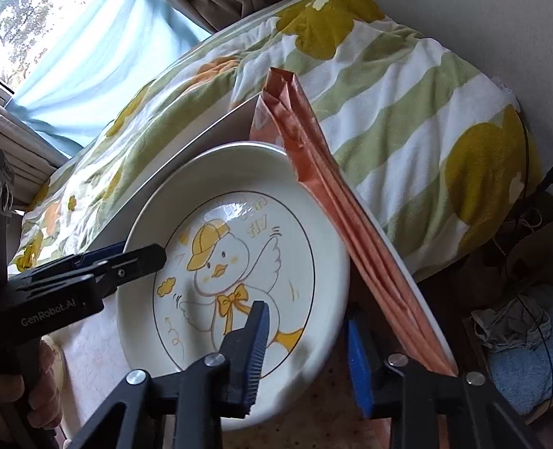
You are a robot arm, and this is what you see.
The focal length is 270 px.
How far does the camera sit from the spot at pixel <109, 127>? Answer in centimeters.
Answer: 90.2 cm
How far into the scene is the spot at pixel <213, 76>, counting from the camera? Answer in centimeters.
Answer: 66.1 cm
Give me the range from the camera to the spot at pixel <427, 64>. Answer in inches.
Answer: 13.2 in
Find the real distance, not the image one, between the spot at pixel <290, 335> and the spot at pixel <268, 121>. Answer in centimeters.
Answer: 12.1 cm
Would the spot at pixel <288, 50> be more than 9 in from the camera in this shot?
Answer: yes
